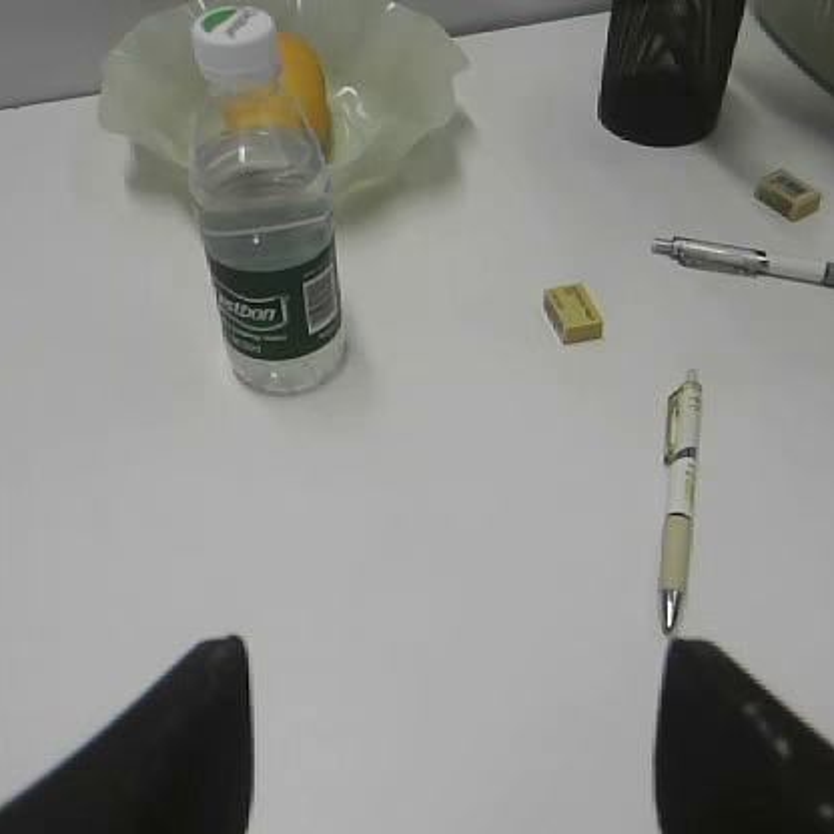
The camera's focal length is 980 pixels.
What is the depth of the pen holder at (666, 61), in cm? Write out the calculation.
True span ≈ 7.3 cm
Edges: (606, 60), (727, 77)
Span in the image = √((727 − 606)² + (77 − 60)²) = 122 px
Depth = focal length × true span ÷ span in the image = 980 × 7.3 ÷ 122 = 58.6 cm
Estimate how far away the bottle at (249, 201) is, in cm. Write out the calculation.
True span ≈ 5.7 cm
Edges: (196, 214), (329, 184)
Span in the image = √((329 − 196)² + (214 − 184)²) = 136 px
Depth = focal length × true span ÷ span in the image = 980 × 5.7 ÷ 136 = 41.1 cm
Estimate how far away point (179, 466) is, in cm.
44.8
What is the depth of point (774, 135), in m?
0.631
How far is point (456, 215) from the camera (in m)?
0.576
